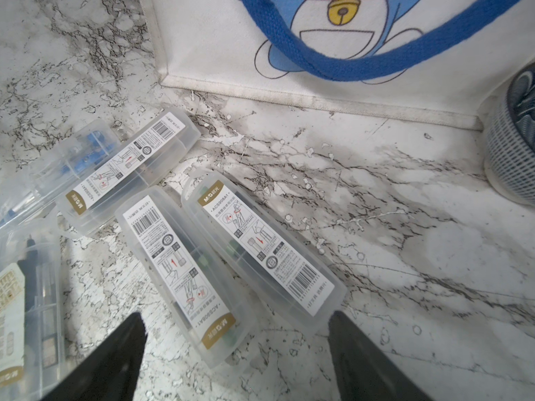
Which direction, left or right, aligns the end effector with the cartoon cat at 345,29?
Right
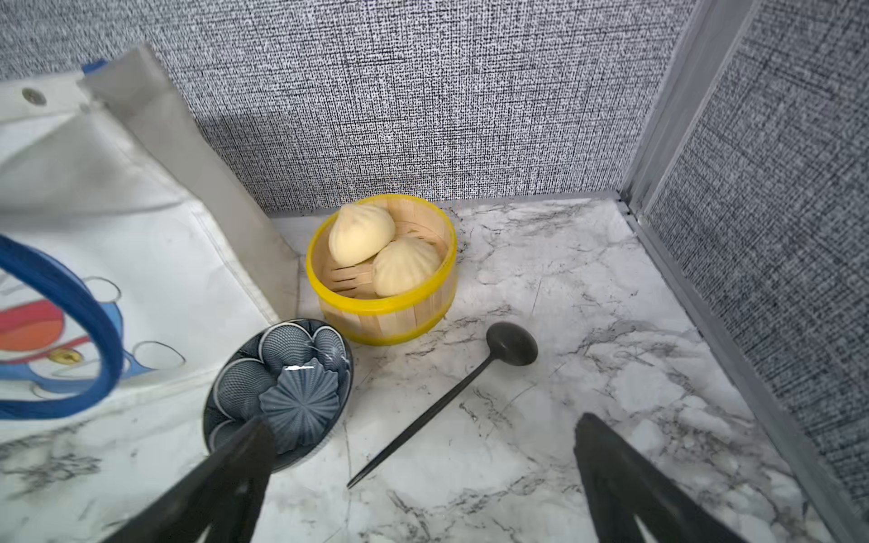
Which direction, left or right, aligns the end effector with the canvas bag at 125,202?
Left
